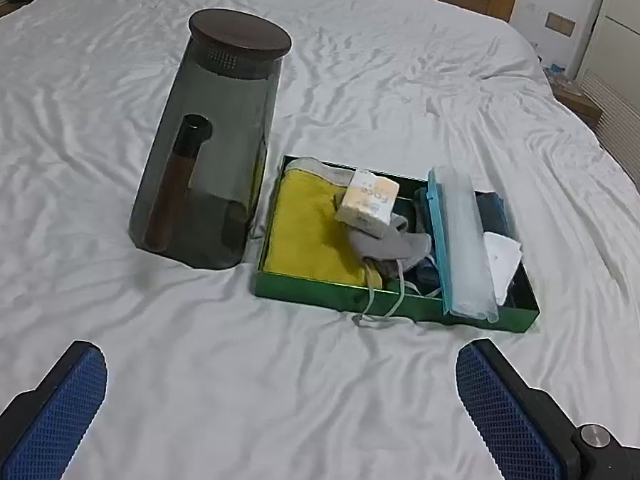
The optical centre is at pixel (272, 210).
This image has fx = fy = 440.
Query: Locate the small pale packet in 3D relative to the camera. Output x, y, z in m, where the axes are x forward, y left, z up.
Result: (0.421, -0.086, 0.020)
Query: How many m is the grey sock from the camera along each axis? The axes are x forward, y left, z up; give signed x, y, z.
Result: (0.413, -0.102, -0.024)
